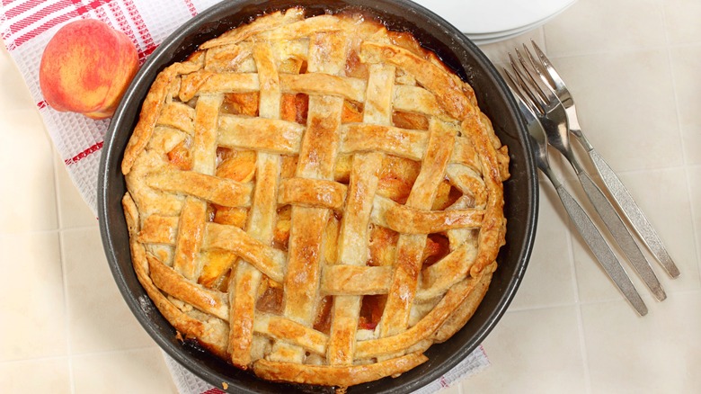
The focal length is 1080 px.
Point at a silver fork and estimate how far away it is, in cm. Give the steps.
Location: (592, 192)
Opposite edges: (510, 55), (661, 299)
Apparent size = √((661 - 510)² + (299 - 55)²) = 287 px
Physical size ≈ 19.5 cm
Distance = focal length · physical size / apparent size = 1080 · 19.5 / 287 = 73.4 cm
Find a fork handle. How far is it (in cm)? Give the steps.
Location: (634, 213)
Opposite edges: (590, 149), (677, 276)
Apparent size = √((677 - 590)² + (276 - 149)²) = 154 px
Physical size ≈ 10.5 cm
Distance = focal length · physical size / apparent size = 1080 · 10.5 / 154 = 73.6 cm
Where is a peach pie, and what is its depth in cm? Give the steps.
Location: (315, 200)
Opposite edges: (135, 129), (493, 267)
Apparent size = √((493 - 135)² + (267 - 129)²) = 384 px
Physical size ≈ 23.2 cm
Distance = focal length · physical size / apparent size = 1080 · 23.2 / 384 = 65.2 cm
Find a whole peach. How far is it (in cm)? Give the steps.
Location: (87, 68)
Opposite edges: (51, 106), (122, 32)
Apparent size = √((122 - 51)² + (106 - 32)²) = 103 px
Physical size ≈ 6.4 cm
Distance = focal length · physical size / apparent size = 1080 · 6.4 / 103 = 67.1 cm
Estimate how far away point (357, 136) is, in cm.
65.0
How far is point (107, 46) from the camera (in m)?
0.676
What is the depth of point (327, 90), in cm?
65.1
